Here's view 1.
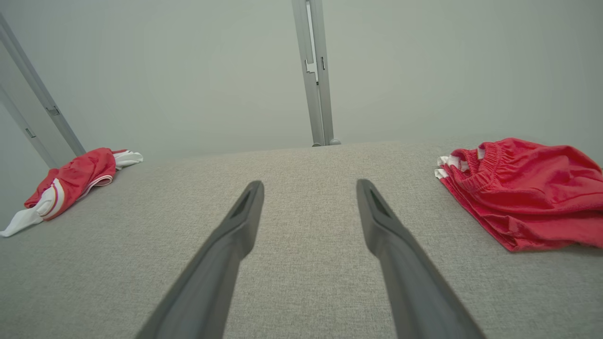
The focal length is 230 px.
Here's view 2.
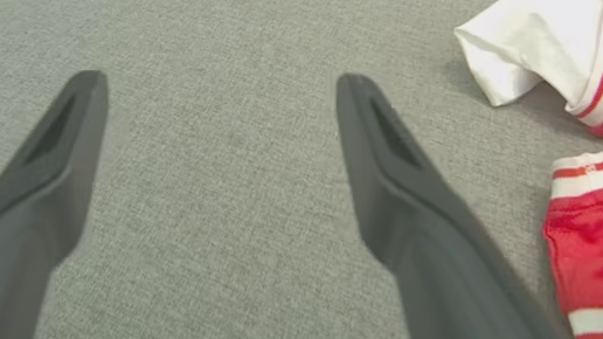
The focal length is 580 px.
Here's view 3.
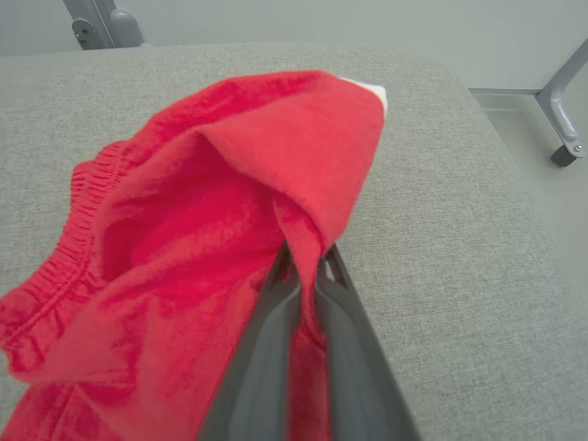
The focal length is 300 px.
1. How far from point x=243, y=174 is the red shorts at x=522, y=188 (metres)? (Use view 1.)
0.368
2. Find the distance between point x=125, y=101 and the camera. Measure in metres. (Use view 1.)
0.806
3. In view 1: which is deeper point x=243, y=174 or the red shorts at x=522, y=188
point x=243, y=174
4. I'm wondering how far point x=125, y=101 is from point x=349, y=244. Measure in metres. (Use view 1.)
0.933
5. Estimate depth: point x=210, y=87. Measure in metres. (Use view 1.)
0.750
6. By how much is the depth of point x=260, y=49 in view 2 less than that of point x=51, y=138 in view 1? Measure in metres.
0.529
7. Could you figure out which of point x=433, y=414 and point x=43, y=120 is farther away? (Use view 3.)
point x=43, y=120
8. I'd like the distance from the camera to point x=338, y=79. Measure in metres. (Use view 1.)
0.699
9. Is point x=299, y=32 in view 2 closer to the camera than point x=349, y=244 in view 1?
No
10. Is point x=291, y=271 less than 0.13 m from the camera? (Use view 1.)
No
